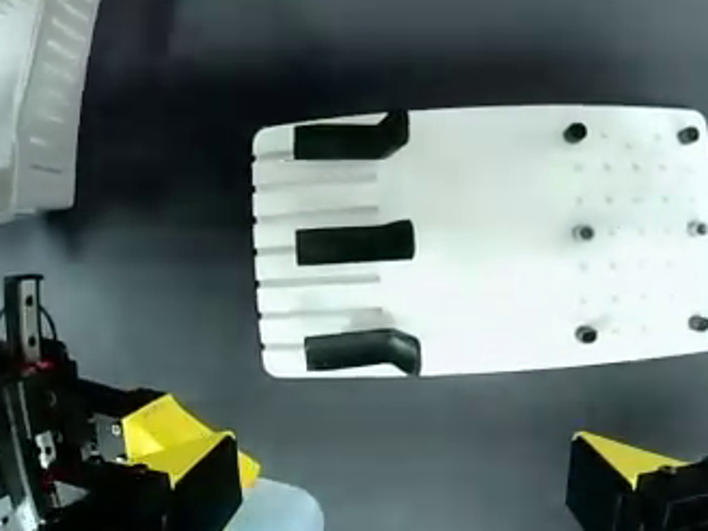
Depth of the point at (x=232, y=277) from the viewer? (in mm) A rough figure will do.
about 298 millimetres
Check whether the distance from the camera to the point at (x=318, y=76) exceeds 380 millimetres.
no
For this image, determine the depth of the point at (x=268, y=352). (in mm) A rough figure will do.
about 286 millimetres
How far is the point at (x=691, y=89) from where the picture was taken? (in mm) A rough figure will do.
about 229 millimetres
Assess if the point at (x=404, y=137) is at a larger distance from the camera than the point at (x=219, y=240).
no
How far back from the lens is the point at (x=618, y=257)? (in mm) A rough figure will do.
about 240 millimetres
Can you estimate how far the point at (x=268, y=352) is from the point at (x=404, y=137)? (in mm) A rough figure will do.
about 156 millimetres
